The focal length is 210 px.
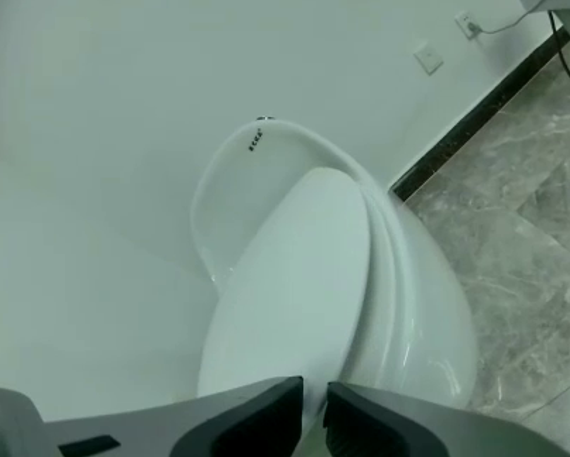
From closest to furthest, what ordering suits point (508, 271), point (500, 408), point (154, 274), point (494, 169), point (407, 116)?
1. point (500, 408)
2. point (508, 271)
3. point (494, 169)
4. point (407, 116)
5. point (154, 274)

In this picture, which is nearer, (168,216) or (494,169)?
(494,169)

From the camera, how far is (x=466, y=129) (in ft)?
2.012

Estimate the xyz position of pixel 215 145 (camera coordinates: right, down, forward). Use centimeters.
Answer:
(-22.9, -27.2, 70.6)

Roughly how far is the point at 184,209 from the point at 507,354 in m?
1.042

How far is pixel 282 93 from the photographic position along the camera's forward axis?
631 millimetres

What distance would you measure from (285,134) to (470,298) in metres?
0.541

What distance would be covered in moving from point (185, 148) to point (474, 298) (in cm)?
94.1

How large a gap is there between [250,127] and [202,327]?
69.3 cm

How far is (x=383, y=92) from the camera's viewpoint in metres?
0.606

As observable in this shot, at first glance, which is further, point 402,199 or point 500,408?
point 402,199

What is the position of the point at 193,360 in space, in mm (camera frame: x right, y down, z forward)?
(-327, 425, 620)

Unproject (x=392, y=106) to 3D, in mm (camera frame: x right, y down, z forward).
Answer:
(328, -414, 623)

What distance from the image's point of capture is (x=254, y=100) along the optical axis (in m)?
0.642

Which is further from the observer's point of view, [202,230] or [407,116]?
[407,116]

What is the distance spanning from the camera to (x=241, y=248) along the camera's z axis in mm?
487

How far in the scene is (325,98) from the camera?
63.0cm

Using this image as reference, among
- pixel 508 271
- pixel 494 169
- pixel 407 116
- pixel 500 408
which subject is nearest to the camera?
pixel 500 408

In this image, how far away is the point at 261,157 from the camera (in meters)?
0.434

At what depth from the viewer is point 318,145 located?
1.216 ft

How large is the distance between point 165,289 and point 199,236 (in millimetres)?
433

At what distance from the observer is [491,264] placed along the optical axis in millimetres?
360

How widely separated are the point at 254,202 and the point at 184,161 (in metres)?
0.424
